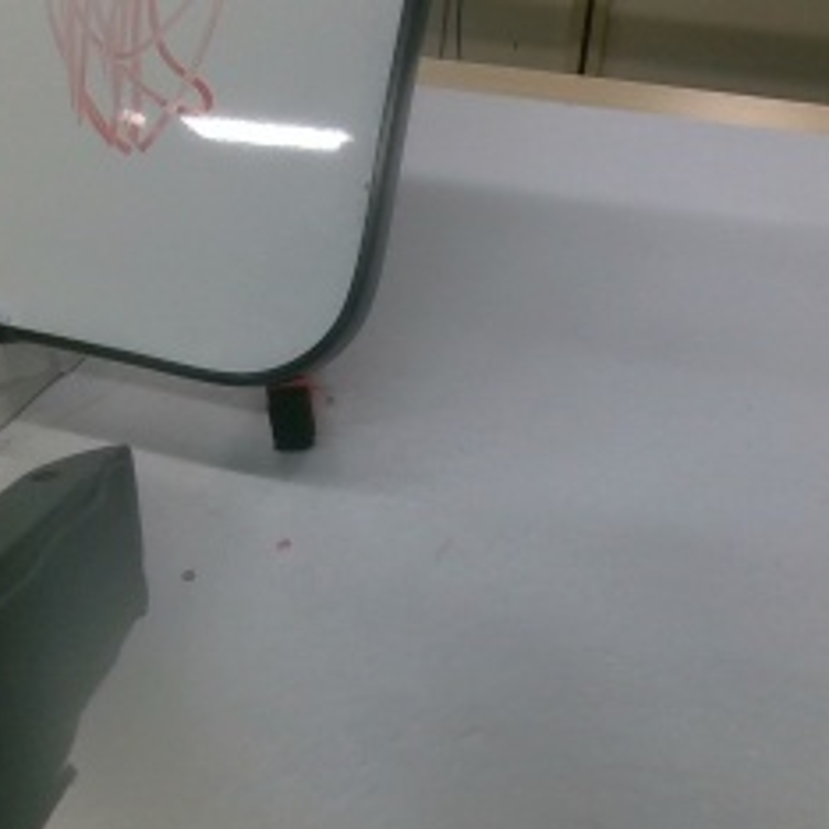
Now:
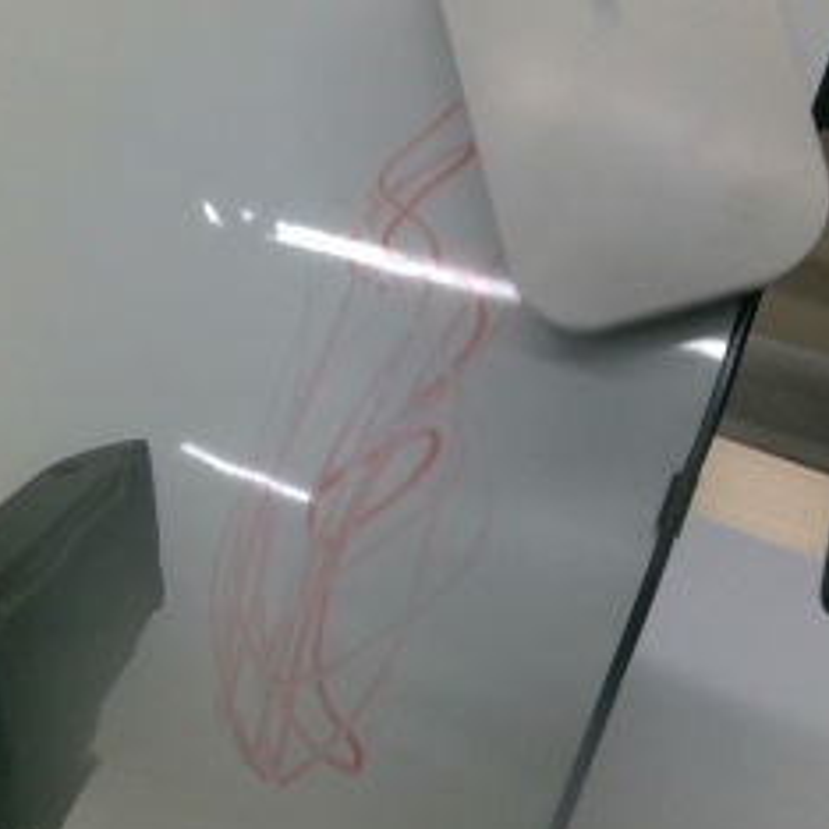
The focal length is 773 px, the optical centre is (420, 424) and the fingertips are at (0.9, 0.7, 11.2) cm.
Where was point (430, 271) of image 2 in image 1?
out of view
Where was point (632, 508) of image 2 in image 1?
out of view
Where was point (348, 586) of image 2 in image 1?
out of view
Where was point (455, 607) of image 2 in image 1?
out of view
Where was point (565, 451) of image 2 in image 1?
out of view
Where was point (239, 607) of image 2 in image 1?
[74, 3]
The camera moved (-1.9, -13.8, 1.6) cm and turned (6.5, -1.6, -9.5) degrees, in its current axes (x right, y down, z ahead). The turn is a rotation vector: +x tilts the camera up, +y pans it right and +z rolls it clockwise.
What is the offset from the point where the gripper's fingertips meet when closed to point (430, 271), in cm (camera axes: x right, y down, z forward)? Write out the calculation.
Same point in image 1: out of view, so can't triangulate
Depth: about 18.0 cm
Right of the camera = (x - centre x) * depth / focal length = (430 - 420) * 18.0 / 773 = 0.2 cm
Down from the camera = (y - centre y) * depth / focal length = (271 - 424) * 18.0 / 773 = -3.6 cm
From the fingertips = (right, down, depth) - fingertips = (0.2, -3.6, 18.0) - (0.9, 0.7, 11.2) = (-0.7, -4.3, 6.8) cm
Between the fingers? no
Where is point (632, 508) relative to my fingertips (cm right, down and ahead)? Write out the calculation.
Same point in image 1: out of view, so can't triangulate
Depth: about 16.5 cm
Right of the camera = (x - centre x) * depth / focal length = (632 - 420) * 16.5 / 773 = 4.5 cm
Down from the camera = (y - centre y) * depth / focal length = (508 - 424) * 16.5 / 773 = 1.8 cm
From the fingertips = (right, down, depth) - fingertips = (4.5, 1.8, 16.5) - (0.9, 0.7, 11.2) = (3.6, 1.1, 5.3) cm
Between the fingers? no
